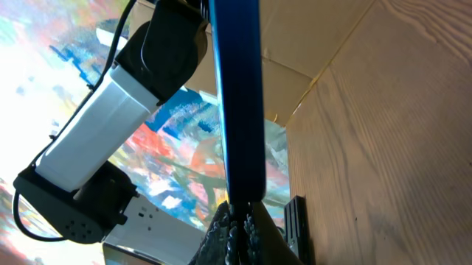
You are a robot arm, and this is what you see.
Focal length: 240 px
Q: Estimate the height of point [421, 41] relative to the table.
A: approx. 0.0 cm
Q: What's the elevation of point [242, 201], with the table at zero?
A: approx. 27.5 cm
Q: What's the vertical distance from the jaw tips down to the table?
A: approx. 27.1 cm
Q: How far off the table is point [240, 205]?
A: approx. 27.5 cm
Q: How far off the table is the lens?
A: approx. 29.8 cm
